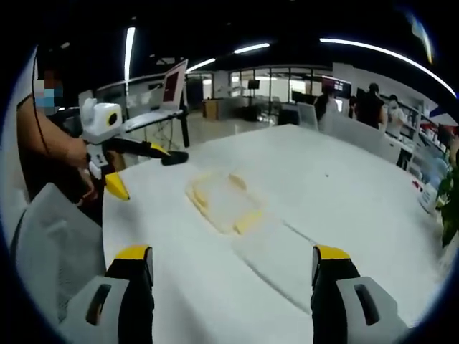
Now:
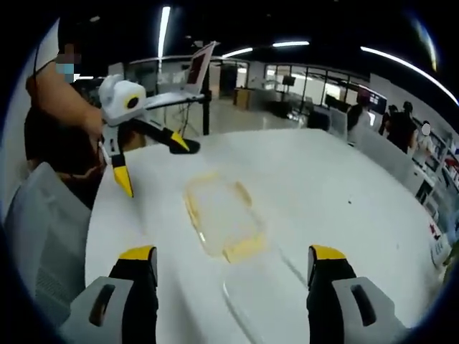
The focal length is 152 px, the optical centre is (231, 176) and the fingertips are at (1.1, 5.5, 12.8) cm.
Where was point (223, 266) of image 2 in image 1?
[235, 238]
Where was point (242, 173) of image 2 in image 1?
[232, 169]
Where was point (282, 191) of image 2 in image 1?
[270, 177]
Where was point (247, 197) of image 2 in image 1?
[241, 184]
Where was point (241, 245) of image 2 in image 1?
[246, 220]
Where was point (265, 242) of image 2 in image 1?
[266, 215]
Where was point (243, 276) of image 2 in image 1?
[255, 243]
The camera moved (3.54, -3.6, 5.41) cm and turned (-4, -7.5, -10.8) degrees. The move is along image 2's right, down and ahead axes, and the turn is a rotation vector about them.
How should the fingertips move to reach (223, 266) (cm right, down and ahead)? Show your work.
Same point in image 1: (235, 238)
Lens distortion: too large to triangulate
Depth by eye ≈ 19.0 cm
Right of the camera ≈ -1.2 cm
Down from the camera ≈ 12.9 cm
From the fingertips = (right, down, depth) - fingertips = (-1.2, 12.9, 19.0) - (1.1, 5.5, 12.8) = (-2.3, 7.4, 6.2) cm
If I closed now, would that point be between the fingertips? no
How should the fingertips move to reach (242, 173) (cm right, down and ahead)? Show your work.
Same point in image 1: (232, 169)
Lens distortion: too large to triangulate
Depth by eye ≈ 38.6 cm
Right of the camera = (x - centre x) · depth / focal length = (242 - 231) · 38.6 / 152 = 2.8 cm
Down from the camera = (y - centre y) · depth / focal length = (173 - 176) · 38.6 / 152 = -0.8 cm
From the fingertips = (right, down, depth) - fingertips = (2.8, -0.8, 38.6) - (1.1, 5.5, 12.8) = (1.7, -6.3, 25.8) cm
If I closed now, would that point be between the fingertips? no
